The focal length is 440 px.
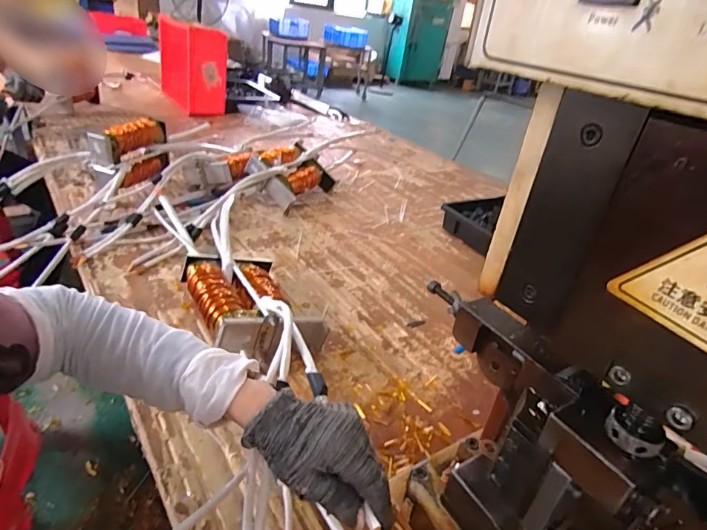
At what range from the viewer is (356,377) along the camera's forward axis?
24.57 inches

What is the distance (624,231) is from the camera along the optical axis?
0.747 feet

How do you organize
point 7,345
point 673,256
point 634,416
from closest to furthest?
1. point 673,256
2. point 634,416
3. point 7,345

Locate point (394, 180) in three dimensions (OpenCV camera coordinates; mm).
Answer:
(126, -259, 1340)

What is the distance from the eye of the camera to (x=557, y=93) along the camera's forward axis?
238mm

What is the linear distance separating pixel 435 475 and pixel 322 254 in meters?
0.564

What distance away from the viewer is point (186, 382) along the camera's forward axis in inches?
14.46

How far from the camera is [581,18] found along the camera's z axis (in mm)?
197

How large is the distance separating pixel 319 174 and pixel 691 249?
992 mm

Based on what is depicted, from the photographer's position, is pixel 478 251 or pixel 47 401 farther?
pixel 47 401

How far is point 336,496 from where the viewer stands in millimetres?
337

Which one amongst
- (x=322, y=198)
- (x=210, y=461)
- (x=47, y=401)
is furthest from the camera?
(x=47, y=401)

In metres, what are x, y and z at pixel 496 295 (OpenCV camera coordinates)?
(0.099, 0.021, 0.305)

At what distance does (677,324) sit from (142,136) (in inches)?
40.56

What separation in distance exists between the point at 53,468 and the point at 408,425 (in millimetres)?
1100

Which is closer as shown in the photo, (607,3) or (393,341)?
(607,3)

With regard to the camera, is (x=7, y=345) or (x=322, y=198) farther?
(x=322, y=198)

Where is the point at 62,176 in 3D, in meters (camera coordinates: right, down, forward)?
(-0.687, -0.210, 1.038)

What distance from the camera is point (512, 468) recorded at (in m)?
0.311

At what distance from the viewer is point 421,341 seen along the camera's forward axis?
71.0 cm

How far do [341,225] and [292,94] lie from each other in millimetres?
1307

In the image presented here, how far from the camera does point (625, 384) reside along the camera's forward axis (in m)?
0.241

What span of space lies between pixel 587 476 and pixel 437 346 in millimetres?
442
